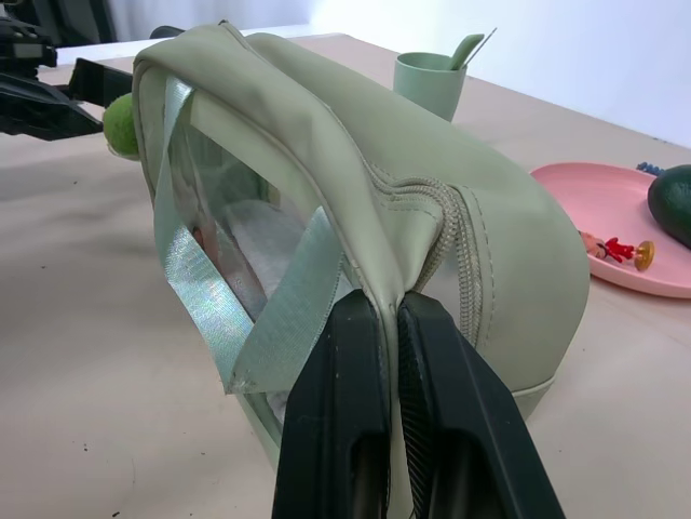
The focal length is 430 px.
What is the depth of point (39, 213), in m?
0.358
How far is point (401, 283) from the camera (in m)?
0.093
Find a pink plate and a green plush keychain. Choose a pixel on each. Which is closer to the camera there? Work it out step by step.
Pink plate: at (600, 197), depth ≈ 41.4 cm
Green plush keychain: at (119, 121), depth ≈ 24.8 cm
Depths: 24.8 < 41.4
Closer: green plush keychain
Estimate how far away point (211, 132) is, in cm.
17.0
